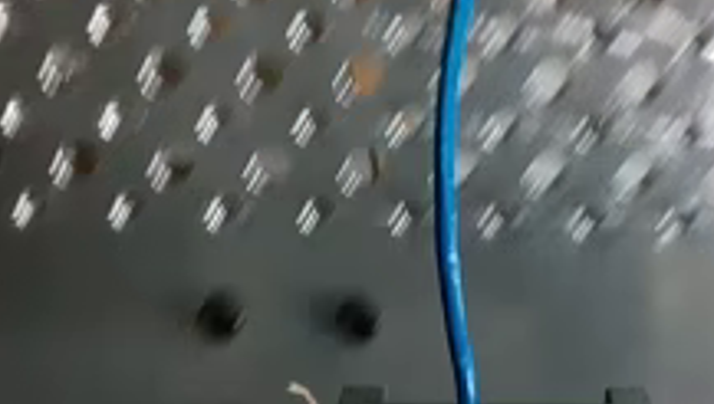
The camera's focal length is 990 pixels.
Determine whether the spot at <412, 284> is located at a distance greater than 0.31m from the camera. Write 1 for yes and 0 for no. 0
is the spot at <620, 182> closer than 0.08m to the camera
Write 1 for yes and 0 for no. 0
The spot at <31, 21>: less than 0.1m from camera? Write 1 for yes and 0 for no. 0
